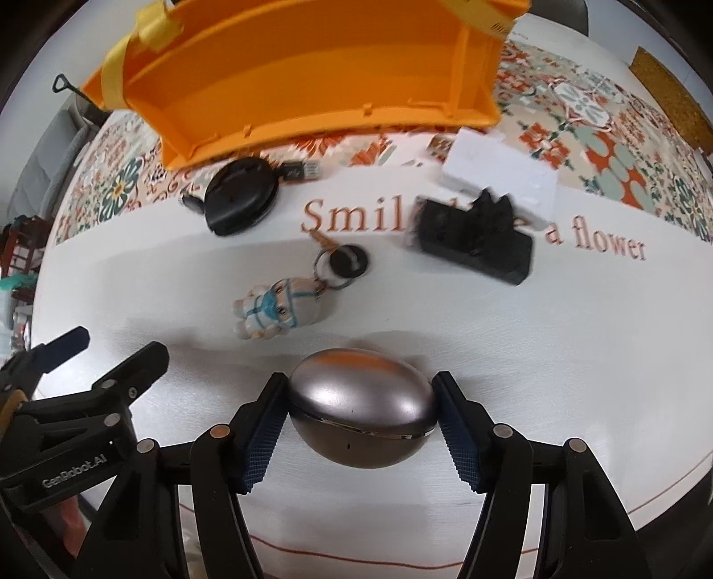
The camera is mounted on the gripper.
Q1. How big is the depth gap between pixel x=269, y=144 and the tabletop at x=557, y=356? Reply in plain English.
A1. 2.2 inches farther.

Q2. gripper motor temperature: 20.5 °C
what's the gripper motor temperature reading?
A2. 20.5 °c

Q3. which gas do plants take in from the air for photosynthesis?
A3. carbon dioxide

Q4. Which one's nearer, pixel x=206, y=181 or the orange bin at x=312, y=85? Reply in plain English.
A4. Closer: the orange bin at x=312, y=85

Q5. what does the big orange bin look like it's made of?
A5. it looks like it's made of plastic.

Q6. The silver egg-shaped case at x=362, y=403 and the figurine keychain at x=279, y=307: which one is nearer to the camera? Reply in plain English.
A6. It looks like the silver egg-shaped case is nearer.

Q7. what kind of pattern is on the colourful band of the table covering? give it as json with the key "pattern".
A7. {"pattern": "floral"}

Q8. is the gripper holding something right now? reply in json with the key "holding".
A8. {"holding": "yes"}

